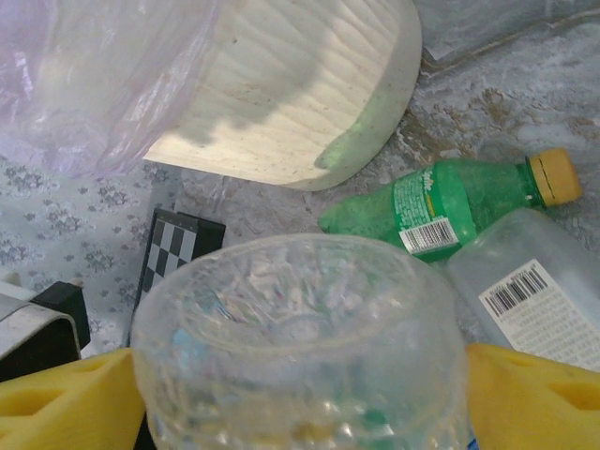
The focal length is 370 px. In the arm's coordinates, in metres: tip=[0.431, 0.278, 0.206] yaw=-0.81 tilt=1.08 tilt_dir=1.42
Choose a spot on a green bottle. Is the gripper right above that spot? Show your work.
Green bottle: pixel (436, 208)
Where the gripper would land: (546, 352)
Offset right in the image ≈ -0.022 m
Offset up in the image ≈ 0.080 m
Image right, in the arm's axes = (cos(yaw), sin(yaw)) = (cos(-0.81), sin(-0.81)) = (0.689, -0.724)
Image up, in the arm's axes = (-sin(yaw), cos(yaw)) = (0.724, 0.689)
Move = offset right × image right + offset up × image up = -0.022 × (0.689, -0.724) + 0.080 × (0.724, 0.689) = (0.043, 0.071) m
Goal = tip + move = (0.431, 0.278) + (0.043, 0.071) = (0.474, 0.349) m
Distance to move = √(0.043² + 0.071²) = 0.083 m
Lined up (within 0.02 m)? 0.083 ≥ 0.02, so no
